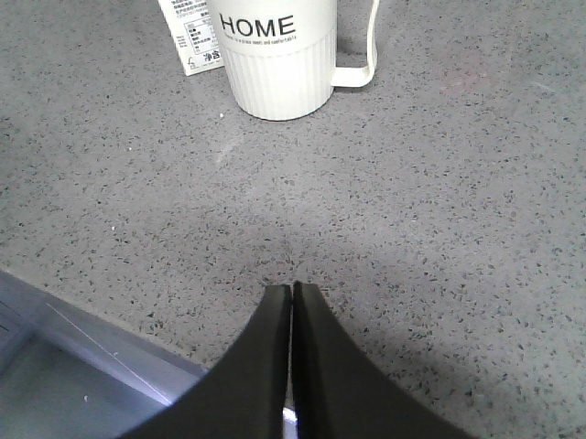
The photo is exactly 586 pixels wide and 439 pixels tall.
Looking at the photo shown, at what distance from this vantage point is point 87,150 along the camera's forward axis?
32.0cm

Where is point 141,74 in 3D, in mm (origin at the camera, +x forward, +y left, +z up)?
(367, 120, 109)

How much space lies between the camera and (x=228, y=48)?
28.0 cm

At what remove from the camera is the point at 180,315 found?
0.236 metres

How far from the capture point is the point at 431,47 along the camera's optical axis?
0.350m

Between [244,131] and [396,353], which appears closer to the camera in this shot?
[396,353]

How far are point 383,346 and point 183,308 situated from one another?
10.4cm

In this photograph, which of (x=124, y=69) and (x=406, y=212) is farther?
(x=124, y=69)

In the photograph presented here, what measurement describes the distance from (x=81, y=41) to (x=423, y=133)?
0.308m

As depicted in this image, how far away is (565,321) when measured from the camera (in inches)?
8.40

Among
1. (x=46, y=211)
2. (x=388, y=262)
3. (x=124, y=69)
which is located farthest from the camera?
(x=124, y=69)

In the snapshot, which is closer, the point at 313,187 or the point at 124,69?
the point at 313,187

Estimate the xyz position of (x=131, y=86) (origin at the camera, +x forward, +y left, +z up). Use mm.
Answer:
(359, 126, 97)

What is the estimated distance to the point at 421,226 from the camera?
9.94 inches

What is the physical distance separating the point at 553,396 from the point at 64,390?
3.810 ft

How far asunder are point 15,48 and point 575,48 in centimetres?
46.0

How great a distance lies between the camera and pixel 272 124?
0.316m

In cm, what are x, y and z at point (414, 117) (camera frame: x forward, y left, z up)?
(30.6, -8.4, 6.2)

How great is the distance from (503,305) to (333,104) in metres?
0.174

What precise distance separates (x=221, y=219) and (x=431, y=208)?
12.3 centimetres

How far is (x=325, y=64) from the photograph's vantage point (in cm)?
29.7

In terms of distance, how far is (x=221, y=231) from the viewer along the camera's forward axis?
26.5 centimetres

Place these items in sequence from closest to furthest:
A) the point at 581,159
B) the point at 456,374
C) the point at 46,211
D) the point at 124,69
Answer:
the point at 456,374 → the point at 581,159 → the point at 46,211 → the point at 124,69
